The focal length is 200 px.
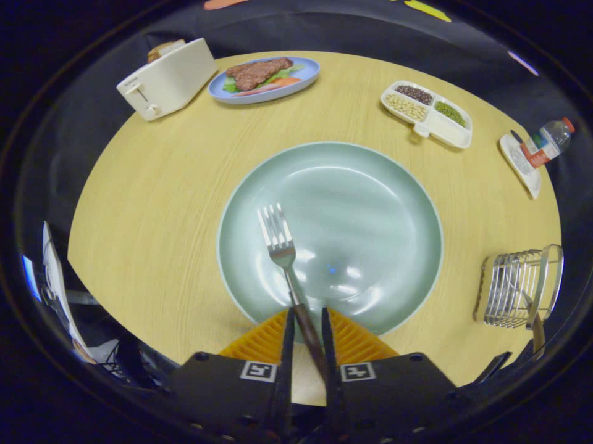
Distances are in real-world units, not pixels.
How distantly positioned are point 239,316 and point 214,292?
0.036 meters

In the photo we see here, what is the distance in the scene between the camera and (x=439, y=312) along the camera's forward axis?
5.76 inches

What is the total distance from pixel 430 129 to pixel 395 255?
0.209 meters

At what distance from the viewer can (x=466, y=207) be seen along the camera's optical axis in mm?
179

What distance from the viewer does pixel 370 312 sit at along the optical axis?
15.0 centimetres

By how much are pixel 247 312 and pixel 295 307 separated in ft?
0.134

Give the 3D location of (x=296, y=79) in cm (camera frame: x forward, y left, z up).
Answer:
(25.6, 0.8, 28.4)

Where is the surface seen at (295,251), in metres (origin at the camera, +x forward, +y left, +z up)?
(0.174, 0.001, -0.030)

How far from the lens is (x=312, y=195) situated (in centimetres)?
18.9

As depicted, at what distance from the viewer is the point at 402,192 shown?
0.575 ft

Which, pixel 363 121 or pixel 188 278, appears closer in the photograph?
pixel 188 278

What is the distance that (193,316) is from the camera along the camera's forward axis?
166 mm

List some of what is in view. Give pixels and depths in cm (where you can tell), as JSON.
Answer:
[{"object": "metal fork", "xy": [280, 241], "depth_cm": 17.7}, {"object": "white toaster", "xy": [168, 77]}, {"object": "wire cutlery holder", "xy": [517, 287]}, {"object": "pale green plate", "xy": [372, 185], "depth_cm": 18.7}, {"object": "plastic bottle", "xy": [548, 142]}]

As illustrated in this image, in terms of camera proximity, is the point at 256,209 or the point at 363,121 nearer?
the point at 256,209

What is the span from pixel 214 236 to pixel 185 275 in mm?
60

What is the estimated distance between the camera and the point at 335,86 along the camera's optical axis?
263 mm

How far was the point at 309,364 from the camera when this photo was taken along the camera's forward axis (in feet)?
0.474
